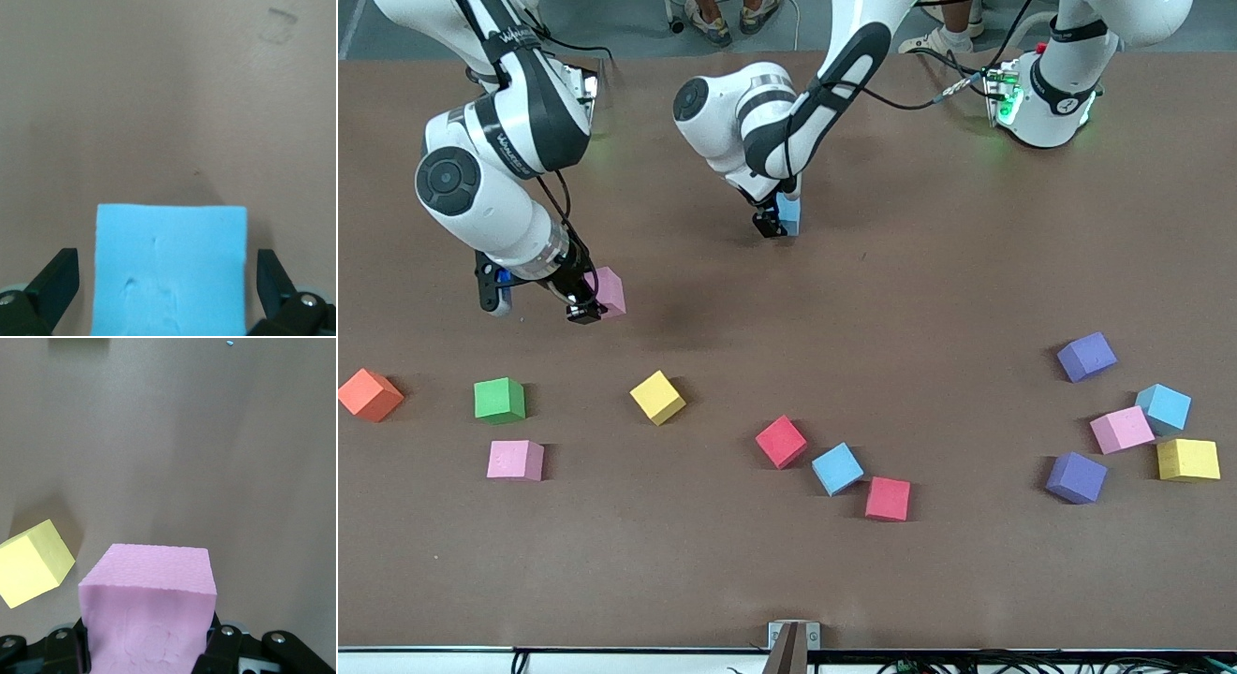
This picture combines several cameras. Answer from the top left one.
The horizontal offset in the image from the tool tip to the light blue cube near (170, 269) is 0.3 centimetres to the right.
